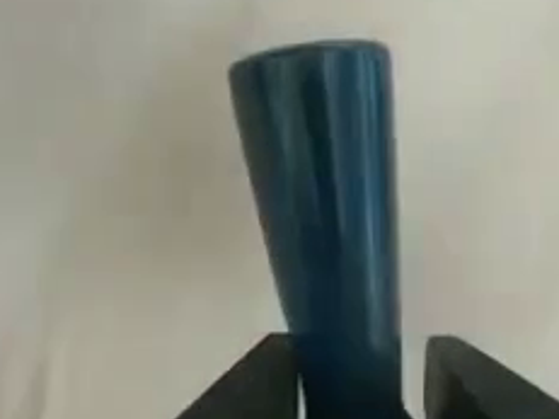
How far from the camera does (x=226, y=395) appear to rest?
0.272 feet

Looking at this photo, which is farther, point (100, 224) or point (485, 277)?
point (485, 277)

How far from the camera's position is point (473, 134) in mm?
137

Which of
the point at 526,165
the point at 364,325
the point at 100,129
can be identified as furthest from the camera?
the point at 526,165

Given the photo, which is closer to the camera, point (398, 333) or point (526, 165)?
point (398, 333)

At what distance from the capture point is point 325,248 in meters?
0.088

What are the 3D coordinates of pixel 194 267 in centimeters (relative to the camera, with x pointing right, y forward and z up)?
(-1.4, 13.1, -1.0)

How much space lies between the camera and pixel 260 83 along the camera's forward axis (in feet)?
0.284

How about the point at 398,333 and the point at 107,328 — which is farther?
the point at 107,328

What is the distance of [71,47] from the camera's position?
0.117m

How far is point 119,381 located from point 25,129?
0.045m

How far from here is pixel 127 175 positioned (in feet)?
0.407

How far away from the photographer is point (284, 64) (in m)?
0.084

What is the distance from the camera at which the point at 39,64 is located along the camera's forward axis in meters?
0.117

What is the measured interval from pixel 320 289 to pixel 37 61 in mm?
58

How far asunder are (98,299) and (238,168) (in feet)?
0.102

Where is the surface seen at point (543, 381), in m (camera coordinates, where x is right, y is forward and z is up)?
(0.053, 0.156, -0.035)

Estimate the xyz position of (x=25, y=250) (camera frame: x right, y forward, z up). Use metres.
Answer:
(-0.040, 0.123, -0.006)

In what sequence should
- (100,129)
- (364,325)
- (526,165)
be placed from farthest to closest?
(526,165) > (100,129) > (364,325)

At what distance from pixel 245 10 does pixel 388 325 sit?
0.056 meters

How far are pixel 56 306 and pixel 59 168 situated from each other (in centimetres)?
2.3

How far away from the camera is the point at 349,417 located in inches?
3.55
